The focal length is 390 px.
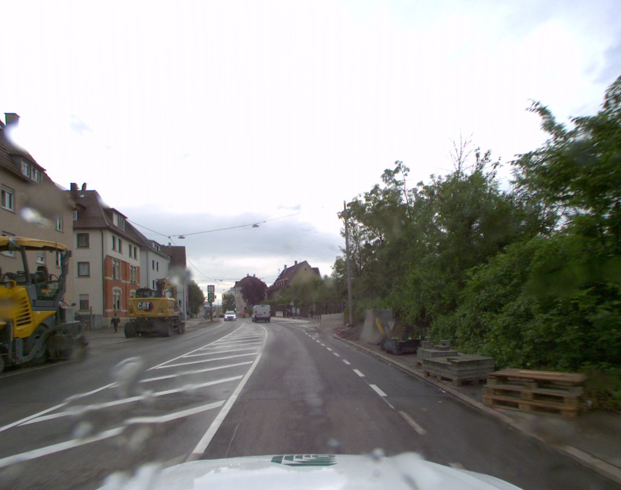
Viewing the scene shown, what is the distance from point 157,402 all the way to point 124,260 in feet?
133

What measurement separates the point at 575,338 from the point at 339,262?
39.3 meters

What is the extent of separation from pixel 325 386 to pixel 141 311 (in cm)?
1946

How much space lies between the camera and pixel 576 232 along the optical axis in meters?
6.84

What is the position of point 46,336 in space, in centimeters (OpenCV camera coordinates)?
(-813, 278, 1140)

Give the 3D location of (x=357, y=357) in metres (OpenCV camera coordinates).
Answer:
(1.40, 3.44, 11.65)

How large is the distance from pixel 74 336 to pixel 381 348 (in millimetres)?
10790

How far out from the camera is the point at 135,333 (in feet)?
78.2

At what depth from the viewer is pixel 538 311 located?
7.16 metres

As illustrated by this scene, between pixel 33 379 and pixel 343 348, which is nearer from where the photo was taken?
pixel 33 379

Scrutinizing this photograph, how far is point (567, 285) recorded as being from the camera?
21.8 ft

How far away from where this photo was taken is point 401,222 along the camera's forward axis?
31.7 meters

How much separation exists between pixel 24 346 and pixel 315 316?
154 ft

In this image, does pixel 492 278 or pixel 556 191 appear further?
pixel 492 278

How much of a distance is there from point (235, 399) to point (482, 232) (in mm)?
13121

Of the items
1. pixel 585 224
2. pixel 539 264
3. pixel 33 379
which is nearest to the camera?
pixel 585 224

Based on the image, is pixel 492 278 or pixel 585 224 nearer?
pixel 585 224

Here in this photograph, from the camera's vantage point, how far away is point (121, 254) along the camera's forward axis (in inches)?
1645

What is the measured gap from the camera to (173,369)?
9.76 metres

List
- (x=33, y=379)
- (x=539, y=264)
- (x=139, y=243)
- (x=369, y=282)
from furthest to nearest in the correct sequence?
(x=139, y=243)
(x=369, y=282)
(x=33, y=379)
(x=539, y=264)

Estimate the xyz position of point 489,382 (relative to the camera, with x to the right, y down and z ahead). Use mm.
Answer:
(2691, 2055, 5735)

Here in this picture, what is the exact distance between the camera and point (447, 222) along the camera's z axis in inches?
547

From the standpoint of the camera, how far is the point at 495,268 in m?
9.79
